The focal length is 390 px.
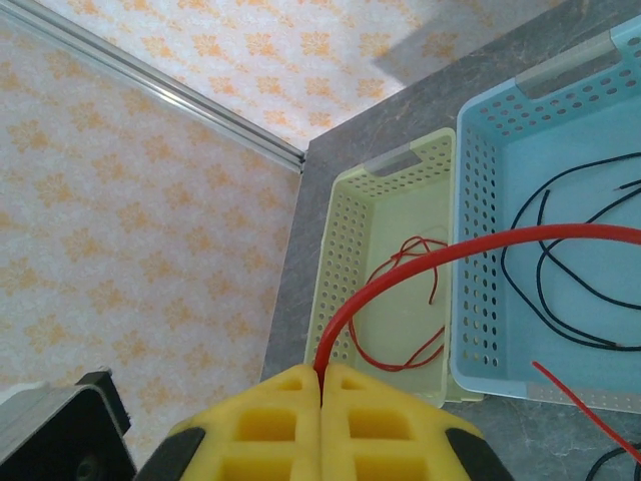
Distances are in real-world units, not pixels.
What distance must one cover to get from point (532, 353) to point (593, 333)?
0.180ft

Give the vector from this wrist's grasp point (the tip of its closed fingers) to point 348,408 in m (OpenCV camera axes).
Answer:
(0.004, -0.004, -0.023)

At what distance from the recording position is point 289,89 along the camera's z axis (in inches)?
28.39

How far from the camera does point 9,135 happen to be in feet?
1.955

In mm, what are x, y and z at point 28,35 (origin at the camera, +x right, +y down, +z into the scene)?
(-480, -327, 631)

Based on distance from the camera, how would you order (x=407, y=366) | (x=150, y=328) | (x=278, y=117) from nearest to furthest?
(x=407, y=366)
(x=150, y=328)
(x=278, y=117)

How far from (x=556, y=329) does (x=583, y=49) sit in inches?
9.74

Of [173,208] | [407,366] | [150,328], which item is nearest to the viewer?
[407,366]

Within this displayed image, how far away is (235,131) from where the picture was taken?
82.1 cm

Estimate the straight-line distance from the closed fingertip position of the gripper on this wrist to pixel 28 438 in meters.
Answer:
0.073

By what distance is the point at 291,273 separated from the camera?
0.746m

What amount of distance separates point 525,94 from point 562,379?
0.896 feet

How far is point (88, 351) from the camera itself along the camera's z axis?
24.37 inches

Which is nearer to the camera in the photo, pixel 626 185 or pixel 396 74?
pixel 626 185

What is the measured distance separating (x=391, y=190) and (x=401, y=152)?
9.6 cm

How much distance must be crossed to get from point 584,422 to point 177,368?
616 millimetres

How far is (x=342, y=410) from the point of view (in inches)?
2.73

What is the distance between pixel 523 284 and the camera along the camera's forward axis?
1.291ft

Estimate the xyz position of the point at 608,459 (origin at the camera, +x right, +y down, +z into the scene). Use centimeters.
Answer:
(22.0, 17.2, 30.2)

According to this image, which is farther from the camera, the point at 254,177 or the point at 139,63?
the point at 254,177

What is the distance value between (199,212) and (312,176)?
23.7 centimetres

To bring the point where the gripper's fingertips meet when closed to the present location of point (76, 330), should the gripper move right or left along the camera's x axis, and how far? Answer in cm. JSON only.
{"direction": "left", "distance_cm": 39.2}

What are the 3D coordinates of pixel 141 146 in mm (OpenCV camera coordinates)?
(-337, -167, 717)

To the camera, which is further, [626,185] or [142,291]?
[142,291]

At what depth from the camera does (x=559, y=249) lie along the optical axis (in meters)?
0.377

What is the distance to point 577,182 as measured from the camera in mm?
384

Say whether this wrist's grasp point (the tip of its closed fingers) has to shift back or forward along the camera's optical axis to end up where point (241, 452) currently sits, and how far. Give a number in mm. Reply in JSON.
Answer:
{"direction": "back", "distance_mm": 35}
